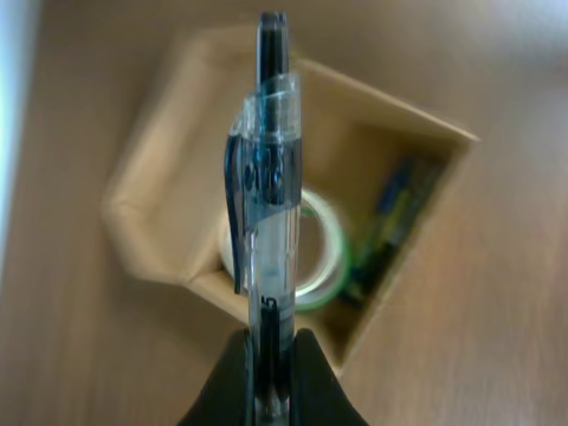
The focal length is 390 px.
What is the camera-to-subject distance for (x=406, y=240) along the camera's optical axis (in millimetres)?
362

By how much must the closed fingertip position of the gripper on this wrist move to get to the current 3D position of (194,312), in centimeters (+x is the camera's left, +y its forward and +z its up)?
(9.2, 31.0, -7.2)

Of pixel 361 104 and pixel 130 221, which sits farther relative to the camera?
pixel 130 221

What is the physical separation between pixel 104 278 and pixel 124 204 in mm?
88

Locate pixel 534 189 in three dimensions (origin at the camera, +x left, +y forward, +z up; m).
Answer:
(-0.221, 0.340, 0.020)

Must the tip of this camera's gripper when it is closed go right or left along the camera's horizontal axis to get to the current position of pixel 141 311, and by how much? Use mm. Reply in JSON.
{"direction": "left", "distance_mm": 155}

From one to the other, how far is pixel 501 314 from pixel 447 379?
0.250ft

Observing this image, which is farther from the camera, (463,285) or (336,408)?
(463,285)

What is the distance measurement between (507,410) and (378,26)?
372mm

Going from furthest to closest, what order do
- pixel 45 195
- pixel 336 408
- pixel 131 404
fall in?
1. pixel 45 195
2. pixel 131 404
3. pixel 336 408

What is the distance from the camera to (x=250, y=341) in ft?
0.279

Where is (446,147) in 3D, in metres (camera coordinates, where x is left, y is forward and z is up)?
(-0.150, 0.356, 0.061)

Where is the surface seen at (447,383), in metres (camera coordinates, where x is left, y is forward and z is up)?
(-0.150, 0.351, -0.156)

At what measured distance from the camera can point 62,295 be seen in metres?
0.442

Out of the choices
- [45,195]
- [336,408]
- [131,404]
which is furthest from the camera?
[45,195]

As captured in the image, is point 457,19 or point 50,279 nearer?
point 457,19

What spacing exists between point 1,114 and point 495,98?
527 millimetres

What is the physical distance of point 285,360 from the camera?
77mm

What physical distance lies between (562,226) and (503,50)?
165mm

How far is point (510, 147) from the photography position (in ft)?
1.131

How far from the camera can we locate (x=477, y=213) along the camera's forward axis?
349 mm

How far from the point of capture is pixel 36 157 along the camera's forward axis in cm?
45.3

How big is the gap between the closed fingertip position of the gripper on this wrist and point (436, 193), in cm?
30.3

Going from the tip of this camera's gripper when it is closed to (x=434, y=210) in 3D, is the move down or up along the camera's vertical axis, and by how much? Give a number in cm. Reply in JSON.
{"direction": "up", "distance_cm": 3.7}

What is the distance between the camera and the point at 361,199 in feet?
1.216

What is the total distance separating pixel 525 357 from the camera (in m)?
0.338

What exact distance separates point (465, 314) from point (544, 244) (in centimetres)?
9.1
